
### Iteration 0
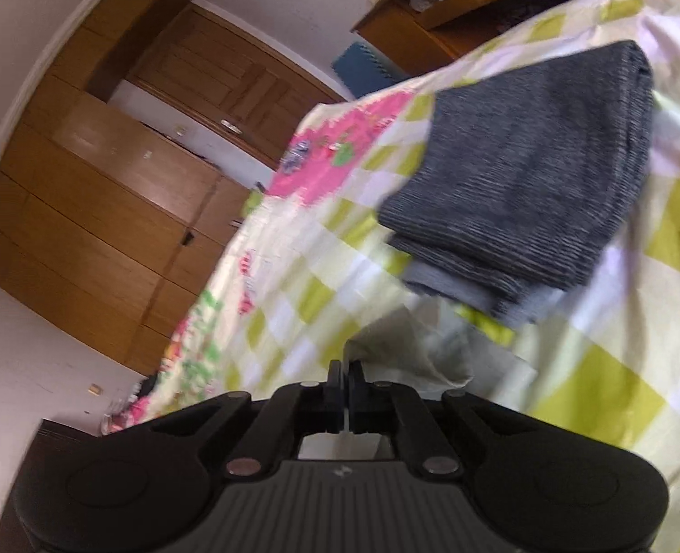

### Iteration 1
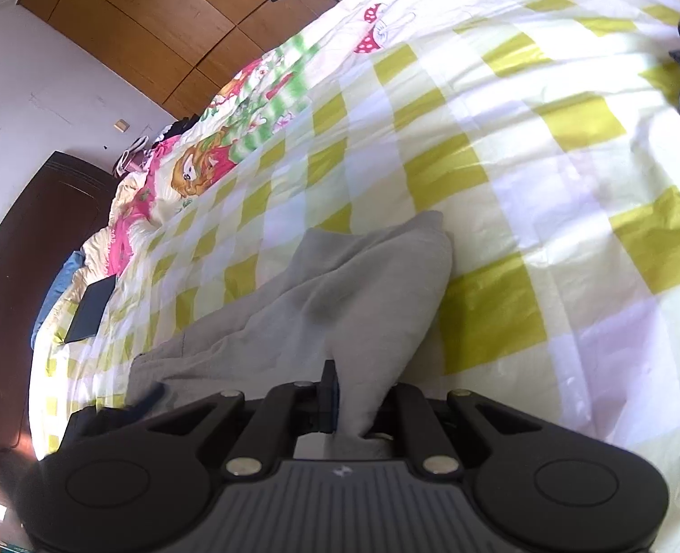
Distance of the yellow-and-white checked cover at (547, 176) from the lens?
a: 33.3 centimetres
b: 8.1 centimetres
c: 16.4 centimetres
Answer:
c: 16.4 centimetres
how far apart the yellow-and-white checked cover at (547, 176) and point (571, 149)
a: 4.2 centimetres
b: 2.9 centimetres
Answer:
b: 2.9 centimetres
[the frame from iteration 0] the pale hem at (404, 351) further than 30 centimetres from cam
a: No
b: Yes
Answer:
a: No
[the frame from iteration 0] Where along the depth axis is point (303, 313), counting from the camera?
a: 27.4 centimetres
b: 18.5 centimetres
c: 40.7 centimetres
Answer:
c: 40.7 centimetres
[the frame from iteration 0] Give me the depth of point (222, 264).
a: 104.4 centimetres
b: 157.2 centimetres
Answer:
a: 104.4 centimetres
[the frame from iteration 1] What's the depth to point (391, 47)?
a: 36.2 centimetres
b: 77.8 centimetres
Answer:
a: 36.2 centimetres
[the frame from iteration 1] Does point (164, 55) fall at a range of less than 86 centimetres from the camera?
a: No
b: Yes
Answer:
a: No
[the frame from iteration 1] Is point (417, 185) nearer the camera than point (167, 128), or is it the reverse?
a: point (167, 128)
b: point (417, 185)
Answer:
b: point (417, 185)
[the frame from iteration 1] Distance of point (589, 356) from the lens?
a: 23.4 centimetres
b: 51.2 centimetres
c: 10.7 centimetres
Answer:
c: 10.7 centimetres
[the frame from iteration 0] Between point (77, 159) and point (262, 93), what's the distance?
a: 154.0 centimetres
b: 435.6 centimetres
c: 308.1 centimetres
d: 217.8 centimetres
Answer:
a: 154.0 centimetres
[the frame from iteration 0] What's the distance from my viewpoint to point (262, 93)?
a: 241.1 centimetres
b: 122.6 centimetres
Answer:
a: 241.1 centimetres
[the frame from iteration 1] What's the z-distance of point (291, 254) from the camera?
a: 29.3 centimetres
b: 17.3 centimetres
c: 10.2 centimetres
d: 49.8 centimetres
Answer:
a: 29.3 centimetres
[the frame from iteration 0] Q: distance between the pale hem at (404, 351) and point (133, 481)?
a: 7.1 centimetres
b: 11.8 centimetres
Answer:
b: 11.8 centimetres
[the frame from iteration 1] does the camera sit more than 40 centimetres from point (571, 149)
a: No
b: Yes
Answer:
a: No
